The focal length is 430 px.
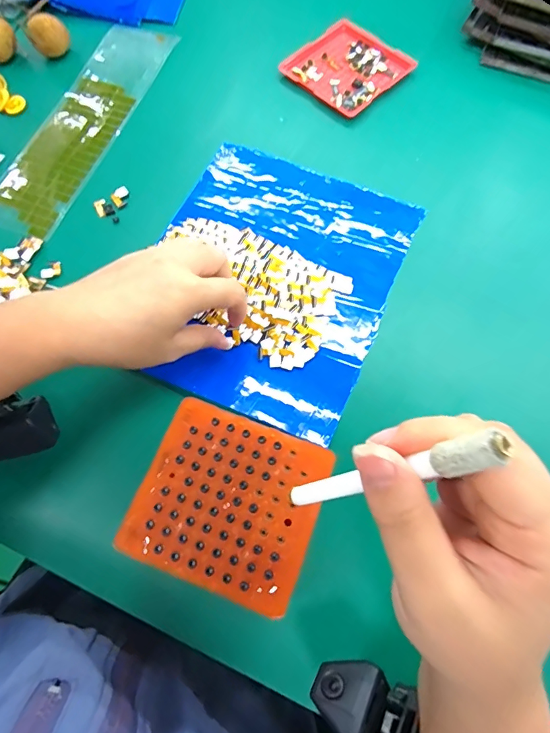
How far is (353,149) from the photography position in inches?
15.82

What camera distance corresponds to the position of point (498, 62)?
433 millimetres

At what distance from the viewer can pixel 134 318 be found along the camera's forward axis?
243 millimetres

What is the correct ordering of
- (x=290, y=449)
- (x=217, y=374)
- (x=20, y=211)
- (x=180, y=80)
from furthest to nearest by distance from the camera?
(x=180, y=80) > (x=20, y=211) > (x=217, y=374) > (x=290, y=449)

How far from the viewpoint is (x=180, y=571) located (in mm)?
206

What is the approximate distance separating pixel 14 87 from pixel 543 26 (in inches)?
20.30

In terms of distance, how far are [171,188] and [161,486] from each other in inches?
10.87

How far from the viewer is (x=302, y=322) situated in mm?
335

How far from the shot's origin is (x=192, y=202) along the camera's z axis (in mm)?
384

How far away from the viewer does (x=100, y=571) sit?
28.5 cm

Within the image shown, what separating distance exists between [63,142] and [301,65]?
0.247 m

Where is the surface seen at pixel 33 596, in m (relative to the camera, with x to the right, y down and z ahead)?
(-0.184, 0.175, 0.331)

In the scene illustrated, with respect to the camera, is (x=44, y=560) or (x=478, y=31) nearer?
(x=44, y=560)

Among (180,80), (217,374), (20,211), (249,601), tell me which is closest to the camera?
(249,601)

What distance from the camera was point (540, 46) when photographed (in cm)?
41.2

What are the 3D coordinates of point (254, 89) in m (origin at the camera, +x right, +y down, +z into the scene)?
(-0.021, -0.277, 0.434)

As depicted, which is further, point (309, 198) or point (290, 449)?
point (309, 198)

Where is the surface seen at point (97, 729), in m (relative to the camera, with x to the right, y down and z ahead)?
(-0.085, 0.173, 0.206)

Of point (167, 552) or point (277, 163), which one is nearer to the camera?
point (167, 552)

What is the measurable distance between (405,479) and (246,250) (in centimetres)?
27.0

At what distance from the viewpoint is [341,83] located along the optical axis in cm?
43.0

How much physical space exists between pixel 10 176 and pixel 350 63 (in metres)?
0.347

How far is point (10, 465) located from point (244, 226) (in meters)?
0.252
